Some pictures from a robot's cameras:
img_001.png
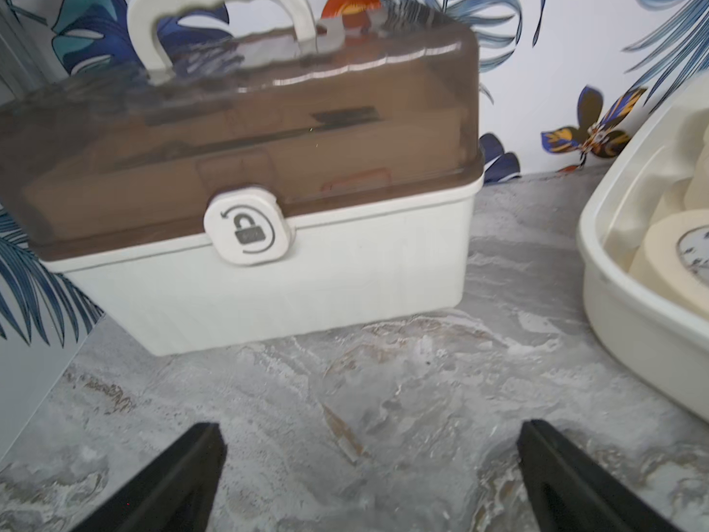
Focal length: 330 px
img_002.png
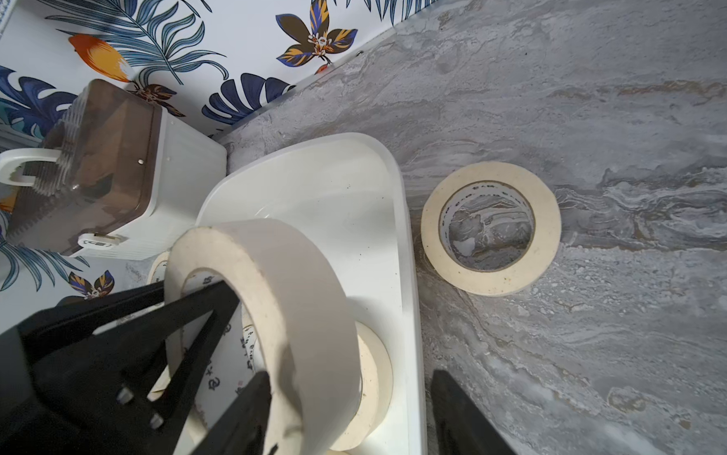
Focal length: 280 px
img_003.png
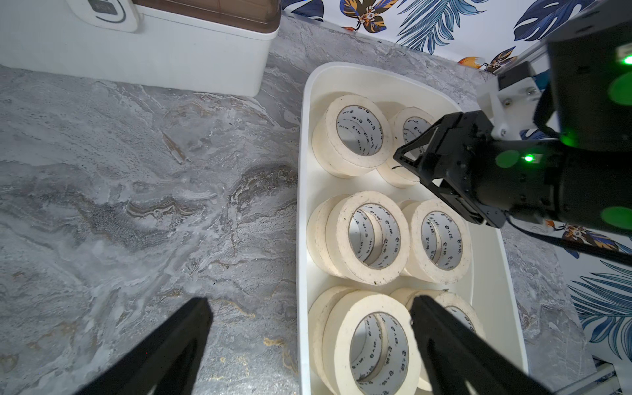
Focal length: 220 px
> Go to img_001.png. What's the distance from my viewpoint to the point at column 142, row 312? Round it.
About 0.28m
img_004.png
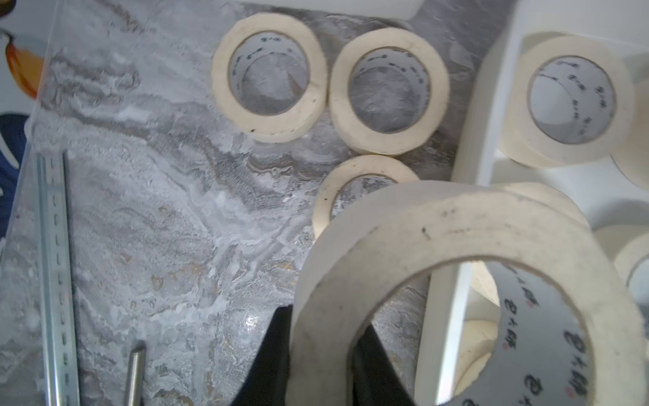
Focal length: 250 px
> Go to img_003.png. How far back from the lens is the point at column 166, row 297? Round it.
About 0.26m
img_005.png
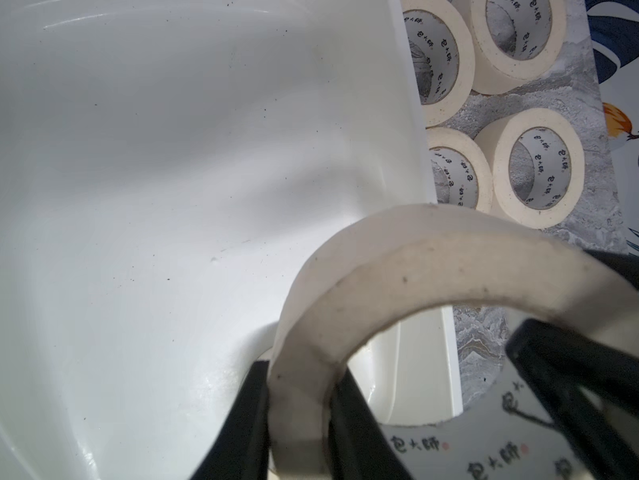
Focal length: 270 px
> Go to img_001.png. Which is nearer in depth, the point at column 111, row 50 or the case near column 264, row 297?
The case near column 264, row 297
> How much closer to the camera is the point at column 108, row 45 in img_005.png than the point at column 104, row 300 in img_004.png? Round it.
0.07m
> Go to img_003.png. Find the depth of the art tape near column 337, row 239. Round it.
About 0.27m
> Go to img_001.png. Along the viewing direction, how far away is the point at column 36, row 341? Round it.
About 0.37m
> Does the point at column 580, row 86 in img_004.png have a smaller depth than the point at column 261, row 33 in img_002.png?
Yes
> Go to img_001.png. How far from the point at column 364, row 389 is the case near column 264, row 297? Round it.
About 0.11m
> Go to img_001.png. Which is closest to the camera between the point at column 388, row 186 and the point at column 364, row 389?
The point at column 388, row 186
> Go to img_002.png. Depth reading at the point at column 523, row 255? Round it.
About 0.24m
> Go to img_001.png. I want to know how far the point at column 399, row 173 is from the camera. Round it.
About 0.21m
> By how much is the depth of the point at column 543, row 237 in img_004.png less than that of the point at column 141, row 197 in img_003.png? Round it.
0.21m
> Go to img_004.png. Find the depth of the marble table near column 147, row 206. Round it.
About 0.27m
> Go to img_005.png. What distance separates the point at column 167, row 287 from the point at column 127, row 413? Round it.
About 0.11m
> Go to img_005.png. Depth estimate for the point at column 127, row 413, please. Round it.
About 0.23m
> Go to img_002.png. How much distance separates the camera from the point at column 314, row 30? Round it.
About 0.45m
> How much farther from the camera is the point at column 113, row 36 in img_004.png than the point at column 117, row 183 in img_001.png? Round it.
0.05m
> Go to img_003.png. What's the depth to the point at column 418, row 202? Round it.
About 0.34m
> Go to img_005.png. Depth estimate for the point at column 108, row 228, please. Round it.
About 0.21m
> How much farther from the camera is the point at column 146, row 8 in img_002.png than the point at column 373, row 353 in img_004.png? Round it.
0.33m
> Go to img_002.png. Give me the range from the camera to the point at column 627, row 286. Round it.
About 0.23m
